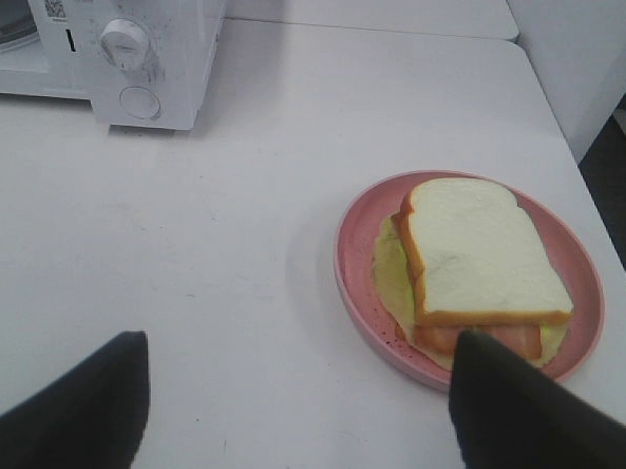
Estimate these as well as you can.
Query: Relative to the gripper, how far over to the left or right is the sandwich?
Result: right 138 mm
Query: Which direction along the image's vertical axis must the gripper shift to point at the microwave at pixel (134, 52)?
Result: up
Query: Which way should the end effector shift to line up with the microwave, left or right?
Result: left
Query: How far do I need to slide sideways to line up with the round pink dish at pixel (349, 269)?
Result: right 44 mm
Query: How far past the fingertips, in the pointing direction, is the sandwich?
Result: 253 mm
Query: fingertips to the microwave, forward component along the gripper's axis only?
Result: 359 mm
